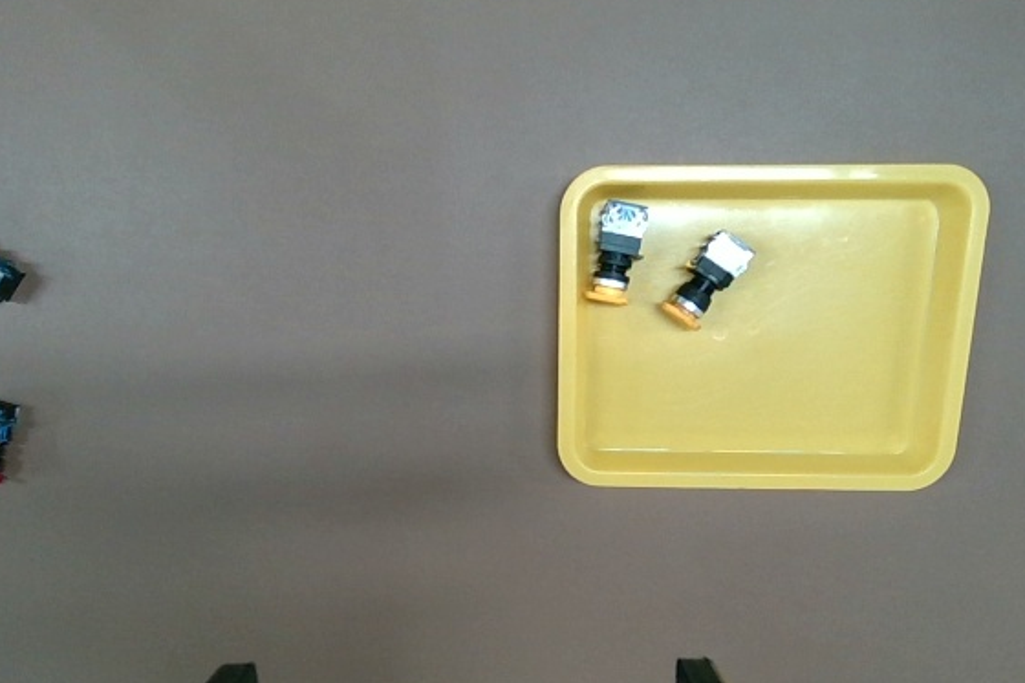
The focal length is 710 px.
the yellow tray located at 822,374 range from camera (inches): 24
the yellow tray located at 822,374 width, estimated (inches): 13
